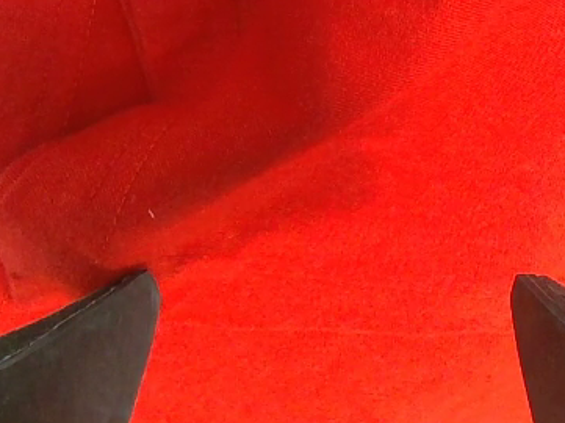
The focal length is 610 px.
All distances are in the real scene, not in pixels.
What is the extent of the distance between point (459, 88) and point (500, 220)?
55 millimetres

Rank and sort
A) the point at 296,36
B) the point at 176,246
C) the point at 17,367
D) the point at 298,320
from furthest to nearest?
the point at 298,320 → the point at 176,246 → the point at 296,36 → the point at 17,367

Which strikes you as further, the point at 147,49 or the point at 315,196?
the point at 315,196

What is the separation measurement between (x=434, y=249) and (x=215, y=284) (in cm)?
6.9

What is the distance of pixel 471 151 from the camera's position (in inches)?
6.75

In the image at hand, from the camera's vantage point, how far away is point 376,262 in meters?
0.188

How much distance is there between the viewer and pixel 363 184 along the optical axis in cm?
16.7

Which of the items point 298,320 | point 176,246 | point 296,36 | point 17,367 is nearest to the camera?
point 17,367

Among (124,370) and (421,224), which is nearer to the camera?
(124,370)

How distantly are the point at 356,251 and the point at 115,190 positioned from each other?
0.074 meters

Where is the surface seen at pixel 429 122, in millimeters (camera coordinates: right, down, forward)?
(39, -24, 160)

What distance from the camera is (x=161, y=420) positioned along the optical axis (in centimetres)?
20.8

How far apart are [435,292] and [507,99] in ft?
0.237

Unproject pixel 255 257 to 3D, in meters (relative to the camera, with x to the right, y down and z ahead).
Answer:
(-0.008, 0.013, 0.175)

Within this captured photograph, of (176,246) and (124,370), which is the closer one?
(124,370)

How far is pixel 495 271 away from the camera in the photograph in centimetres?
20.3

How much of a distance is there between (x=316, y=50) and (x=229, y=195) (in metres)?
0.042

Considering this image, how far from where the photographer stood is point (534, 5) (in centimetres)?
14.1

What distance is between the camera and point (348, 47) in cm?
12.7

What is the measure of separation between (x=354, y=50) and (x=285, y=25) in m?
0.015

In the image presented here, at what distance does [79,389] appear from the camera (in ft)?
0.364

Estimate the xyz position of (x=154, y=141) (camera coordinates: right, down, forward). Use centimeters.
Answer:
(-2.9, -1.6, 14.0)

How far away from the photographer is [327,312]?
0.199 m
